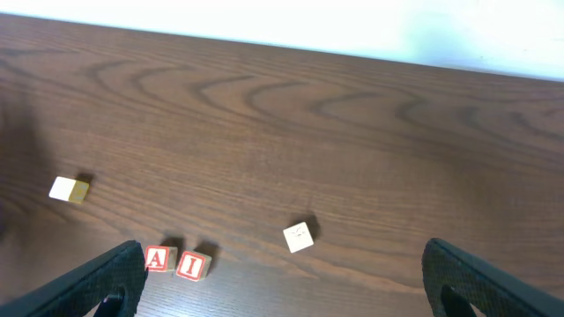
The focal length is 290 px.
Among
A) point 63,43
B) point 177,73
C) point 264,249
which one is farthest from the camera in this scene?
point 63,43

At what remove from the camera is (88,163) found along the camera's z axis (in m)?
0.448

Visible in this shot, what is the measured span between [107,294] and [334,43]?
19.23 inches

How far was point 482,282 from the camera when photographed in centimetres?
6.7

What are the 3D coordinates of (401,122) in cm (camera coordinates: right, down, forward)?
(18.6, -5.2, 43.4)

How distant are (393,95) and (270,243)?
29.4 cm

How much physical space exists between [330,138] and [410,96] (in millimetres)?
144

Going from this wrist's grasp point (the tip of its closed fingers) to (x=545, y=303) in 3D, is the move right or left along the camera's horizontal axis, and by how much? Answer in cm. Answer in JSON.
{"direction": "right", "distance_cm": 5.4}

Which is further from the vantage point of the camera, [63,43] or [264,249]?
[63,43]

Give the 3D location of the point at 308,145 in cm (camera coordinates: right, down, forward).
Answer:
(4.5, -1.7, 43.3)

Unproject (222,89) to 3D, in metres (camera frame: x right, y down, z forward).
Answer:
(-0.094, -0.112, 0.474)

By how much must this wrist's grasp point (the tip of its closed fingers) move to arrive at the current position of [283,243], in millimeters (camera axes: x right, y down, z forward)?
(6, 83, 296)

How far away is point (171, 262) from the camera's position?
379 millimetres

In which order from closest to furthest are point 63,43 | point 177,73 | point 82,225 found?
point 82,225 < point 177,73 < point 63,43

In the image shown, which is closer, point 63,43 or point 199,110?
point 199,110

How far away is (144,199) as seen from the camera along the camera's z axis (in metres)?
0.424

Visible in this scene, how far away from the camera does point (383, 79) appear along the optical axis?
0.459 metres

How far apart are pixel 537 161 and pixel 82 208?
2.183ft

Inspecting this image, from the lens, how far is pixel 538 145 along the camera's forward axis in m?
0.407

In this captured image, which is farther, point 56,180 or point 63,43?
point 63,43

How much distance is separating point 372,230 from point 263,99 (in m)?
0.257

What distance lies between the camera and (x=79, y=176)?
442 millimetres

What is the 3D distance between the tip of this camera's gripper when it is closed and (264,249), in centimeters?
31.0

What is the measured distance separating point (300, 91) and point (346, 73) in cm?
8.1

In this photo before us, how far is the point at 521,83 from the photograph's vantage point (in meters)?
0.440

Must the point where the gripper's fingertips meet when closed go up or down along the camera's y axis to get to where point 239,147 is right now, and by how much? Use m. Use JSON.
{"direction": "up", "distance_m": 0.050}

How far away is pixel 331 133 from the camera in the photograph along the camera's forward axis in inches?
17.18
